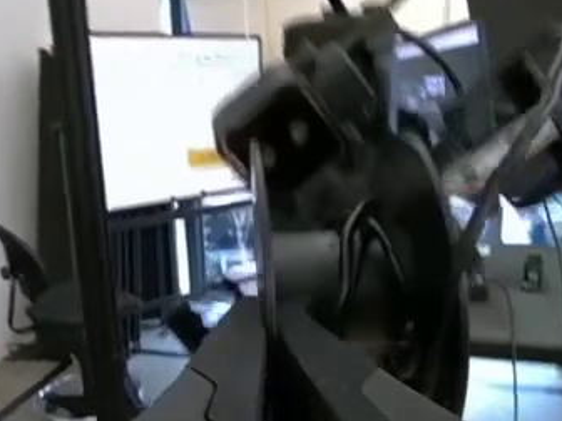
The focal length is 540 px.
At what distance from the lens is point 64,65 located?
1.949ft

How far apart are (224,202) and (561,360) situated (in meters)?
2.462

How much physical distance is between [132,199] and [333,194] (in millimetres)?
2691

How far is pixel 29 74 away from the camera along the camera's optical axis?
2.901 meters

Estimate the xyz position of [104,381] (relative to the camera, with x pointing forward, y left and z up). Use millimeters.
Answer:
(668, 229, -222)

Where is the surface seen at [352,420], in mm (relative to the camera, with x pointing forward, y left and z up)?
(61, -8, -24)

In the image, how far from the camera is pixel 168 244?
10.302 ft

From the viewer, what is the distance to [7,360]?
9.665 feet

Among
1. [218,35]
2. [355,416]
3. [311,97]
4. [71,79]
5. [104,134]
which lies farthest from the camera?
[218,35]

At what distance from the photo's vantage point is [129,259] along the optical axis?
2896 mm

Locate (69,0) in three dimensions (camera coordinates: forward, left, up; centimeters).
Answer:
(58.2, 23.6, 23.4)

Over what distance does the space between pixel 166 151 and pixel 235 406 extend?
2.903m

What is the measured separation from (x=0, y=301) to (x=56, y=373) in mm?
542

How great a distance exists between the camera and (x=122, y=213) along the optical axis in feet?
9.053

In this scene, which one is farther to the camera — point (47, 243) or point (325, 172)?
point (47, 243)

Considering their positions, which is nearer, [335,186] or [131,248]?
[335,186]

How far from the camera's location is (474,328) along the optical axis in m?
0.928

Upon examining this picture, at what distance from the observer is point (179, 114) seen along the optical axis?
2.890 metres

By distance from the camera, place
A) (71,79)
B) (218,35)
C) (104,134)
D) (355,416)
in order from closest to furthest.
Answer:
(355,416) → (71,79) → (104,134) → (218,35)

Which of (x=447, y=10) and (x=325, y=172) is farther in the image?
(x=447, y=10)

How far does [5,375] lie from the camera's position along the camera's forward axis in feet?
9.083

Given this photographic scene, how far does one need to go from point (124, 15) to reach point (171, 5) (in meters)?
0.350

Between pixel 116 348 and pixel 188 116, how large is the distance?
7.799 ft
